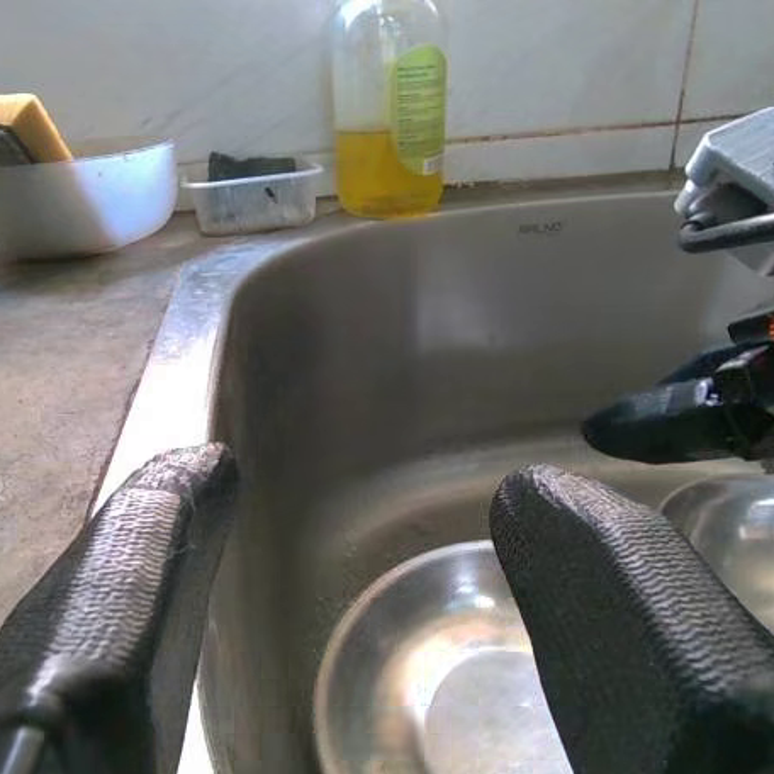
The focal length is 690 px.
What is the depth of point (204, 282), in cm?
34.2
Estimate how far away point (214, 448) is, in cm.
9.6
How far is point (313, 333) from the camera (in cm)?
41.1
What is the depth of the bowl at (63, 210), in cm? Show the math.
True size ≈ 5.3 cm
Edges: (58, 162), (68, 256)
Size in the image = √((68 − 58)² + (256 − 162)²) = 95 px
Distance = focal length × true size ÷ size in the image = 690 × 5.3 ÷ 95 = 38.5 cm
